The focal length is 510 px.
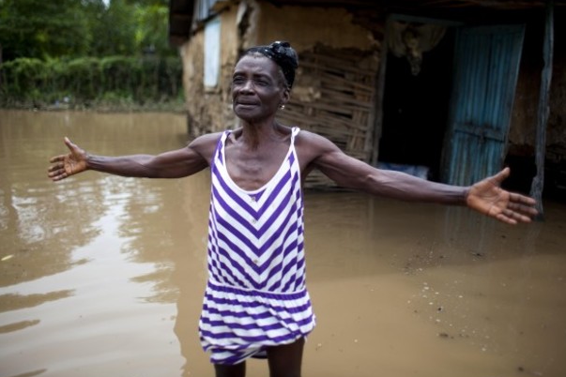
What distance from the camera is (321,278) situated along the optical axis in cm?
379

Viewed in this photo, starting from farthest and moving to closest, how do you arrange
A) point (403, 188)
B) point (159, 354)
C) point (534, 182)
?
point (534, 182) → point (159, 354) → point (403, 188)

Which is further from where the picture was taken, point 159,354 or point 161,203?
point 161,203

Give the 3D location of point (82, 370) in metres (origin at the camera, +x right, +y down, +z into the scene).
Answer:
(-1.02, 0.93, 2.60)

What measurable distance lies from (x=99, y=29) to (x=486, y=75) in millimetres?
21628

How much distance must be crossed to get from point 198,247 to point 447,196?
2.89 metres

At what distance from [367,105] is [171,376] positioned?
4.65 meters

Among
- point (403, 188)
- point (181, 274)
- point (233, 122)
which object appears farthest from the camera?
point (233, 122)

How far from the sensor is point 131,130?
1236 cm

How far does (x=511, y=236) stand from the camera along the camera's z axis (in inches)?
195

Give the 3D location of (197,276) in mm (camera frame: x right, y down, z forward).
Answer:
(-634, 652, 3767)

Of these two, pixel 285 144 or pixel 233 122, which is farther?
pixel 233 122

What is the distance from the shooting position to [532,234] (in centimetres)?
502

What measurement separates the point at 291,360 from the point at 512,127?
594 centimetres

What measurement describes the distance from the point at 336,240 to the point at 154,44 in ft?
74.4

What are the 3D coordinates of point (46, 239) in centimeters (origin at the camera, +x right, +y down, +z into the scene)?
(-207, 45, 445)

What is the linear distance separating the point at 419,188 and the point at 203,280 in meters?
2.19

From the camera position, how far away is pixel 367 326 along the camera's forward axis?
10.1 ft

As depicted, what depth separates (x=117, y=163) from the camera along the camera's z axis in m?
2.28

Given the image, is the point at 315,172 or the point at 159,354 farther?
the point at 315,172

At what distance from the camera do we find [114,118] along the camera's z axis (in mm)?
15060

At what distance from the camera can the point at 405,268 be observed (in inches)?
158

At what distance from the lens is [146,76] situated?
63.1 ft
